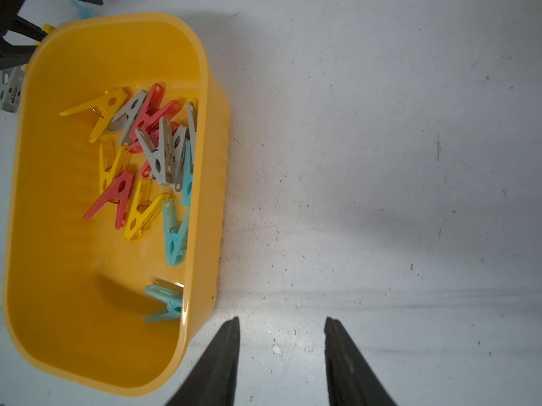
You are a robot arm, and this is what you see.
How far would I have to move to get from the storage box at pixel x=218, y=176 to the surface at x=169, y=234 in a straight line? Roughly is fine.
around 73 millimetres
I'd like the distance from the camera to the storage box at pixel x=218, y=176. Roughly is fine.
around 185 millimetres
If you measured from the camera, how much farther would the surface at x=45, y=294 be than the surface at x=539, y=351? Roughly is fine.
around 62 millimetres
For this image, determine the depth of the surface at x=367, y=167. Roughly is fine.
around 183 millimetres
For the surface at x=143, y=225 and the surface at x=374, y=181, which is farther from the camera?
the surface at x=143, y=225
